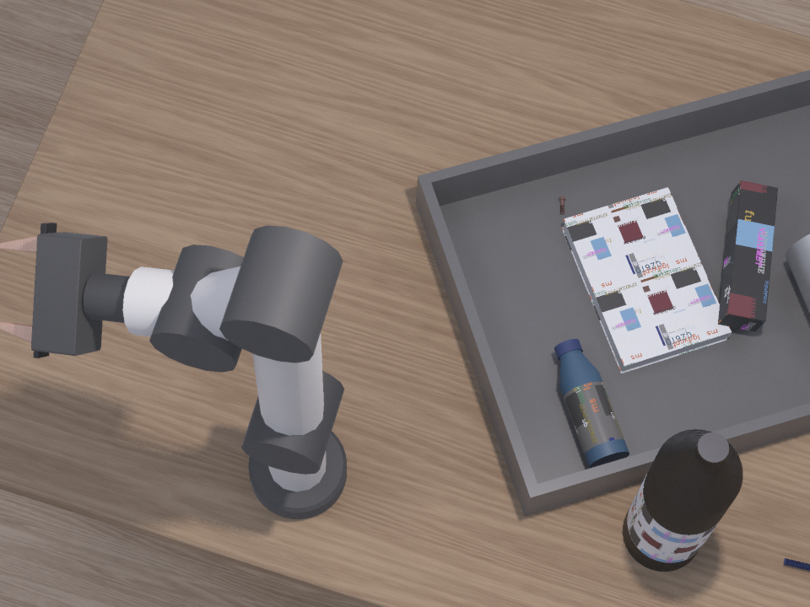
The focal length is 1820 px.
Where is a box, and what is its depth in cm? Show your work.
Location: (747, 256)
Edges: (741, 328), (755, 183)
Size in the image = sqrt((755 - 741)**2 + (328 - 183)**2) = 146 px
Physical size ~ 17.3 cm
Depth = focal length * physical size / size in the image = 1820 * 17.3 / 146 = 215.7 cm
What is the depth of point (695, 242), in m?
2.150
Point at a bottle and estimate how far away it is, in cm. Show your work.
Location: (682, 499)
Edges: (645, 476), (717, 523)
Size in the image = sqrt((717 - 645)**2 + (523 - 476)**2) = 86 px
Physical size ~ 8.5 cm
Depth = focal length * physical size / size in the image = 1820 * 8.5 / 86 = 179.9 cm
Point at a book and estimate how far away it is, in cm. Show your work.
Location: (645, 280)
Edges: (615, 203), (677, 355)
Size in the image = sqrt((677 - 615)**2 + (355 - 203)**2) = 164 px
Physical size ~ 19.7 cm
Depth = focal length * physical size / size in the image = 1820 * 19.7 / 164 = 218.6 cm
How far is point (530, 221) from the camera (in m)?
2.154
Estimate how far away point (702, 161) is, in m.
2.190
